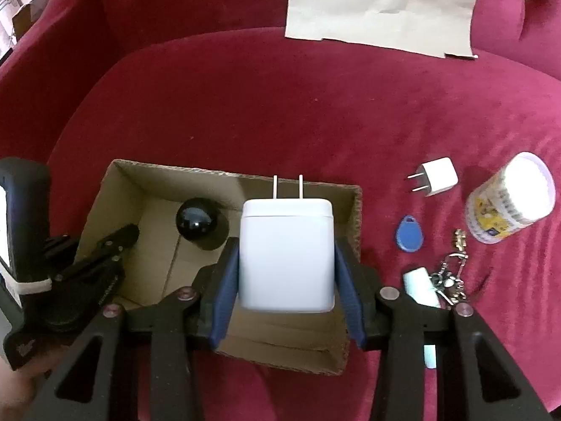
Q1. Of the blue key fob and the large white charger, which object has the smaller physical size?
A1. The blue key fob

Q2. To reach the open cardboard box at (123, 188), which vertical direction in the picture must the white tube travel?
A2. Up

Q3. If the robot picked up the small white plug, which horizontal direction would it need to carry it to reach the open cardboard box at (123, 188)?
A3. Left

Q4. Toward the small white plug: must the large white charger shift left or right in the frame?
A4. Right

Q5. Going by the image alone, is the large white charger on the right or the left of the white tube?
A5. Left

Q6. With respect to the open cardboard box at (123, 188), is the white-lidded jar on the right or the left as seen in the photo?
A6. Right

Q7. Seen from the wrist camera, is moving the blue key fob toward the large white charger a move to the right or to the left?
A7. Left

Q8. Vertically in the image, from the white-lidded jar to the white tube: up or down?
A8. Down

